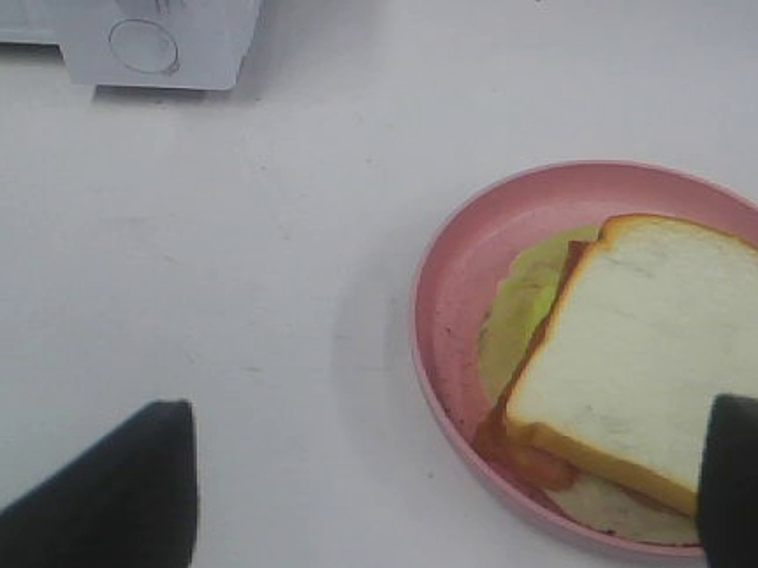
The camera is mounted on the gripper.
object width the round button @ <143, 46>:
0.035 m.
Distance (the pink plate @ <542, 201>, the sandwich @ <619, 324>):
0.105 m.
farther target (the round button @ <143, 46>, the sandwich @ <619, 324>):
The round button.
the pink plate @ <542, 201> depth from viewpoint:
0.461 m.
